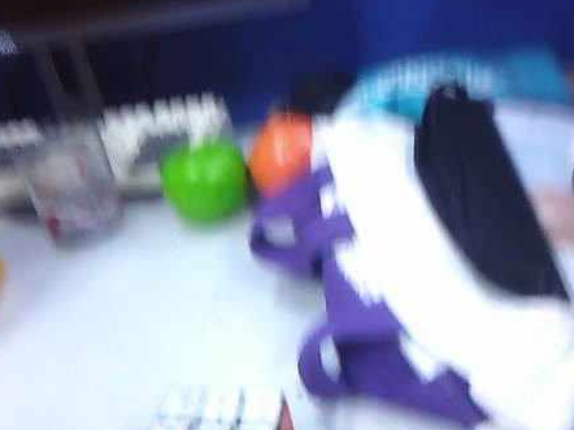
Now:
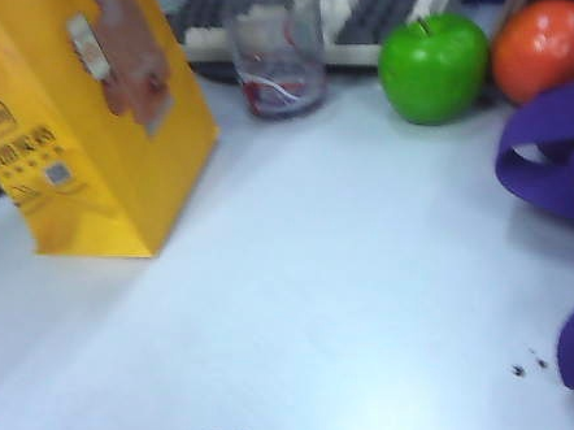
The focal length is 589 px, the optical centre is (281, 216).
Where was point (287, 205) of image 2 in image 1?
[91, 315]
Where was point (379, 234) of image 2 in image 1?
[173, 322]
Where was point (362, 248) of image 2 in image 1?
[159, 337]
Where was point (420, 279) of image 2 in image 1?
[207, 352]
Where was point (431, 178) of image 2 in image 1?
[214, 269]
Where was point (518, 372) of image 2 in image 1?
hidden
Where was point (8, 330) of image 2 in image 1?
out of view
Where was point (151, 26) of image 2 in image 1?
out of view
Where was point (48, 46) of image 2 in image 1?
out of view
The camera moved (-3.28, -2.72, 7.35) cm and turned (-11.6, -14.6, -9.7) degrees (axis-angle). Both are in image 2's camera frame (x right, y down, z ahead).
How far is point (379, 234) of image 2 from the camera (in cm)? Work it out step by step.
Match in image 1: (173, 322)
Lens distortion: small
Without the rotation = (173, 322) rotated by (11.6, 14.6, 9.7) degrees = (319, 194)
Shift in x = 319 − 379 = -60 px
Pixels from centre = 319 − 281 = 38 px
Depth = (focal length × move right − pixels from centre × move ahead) / shift = (589 × (-3.28) − 38 × 7.35) / (-60) = (-1931.92 − 279.3) / (-60) = -2211.22 / (-60) = 36.9 cm
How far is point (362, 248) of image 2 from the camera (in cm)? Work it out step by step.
Match in image 1: (159, 337)
Lens distortion: small
Without the rotation = (159, 337) rotated by (11.6, 14.6, 9.7) degrees = (304, 206)
Shift in x = 304 − 362 = -58 px
Pixels from centre = 304 − 281 = 23 px
Depth = (focal length × move right − pixels from centre × move ahead) / shift = (589 × (-3.28) − 23 × 7.35) / (-58) = (-1931.92 − 169.05) / (-58) = -2100.97 / (-58) = 36.2 cm
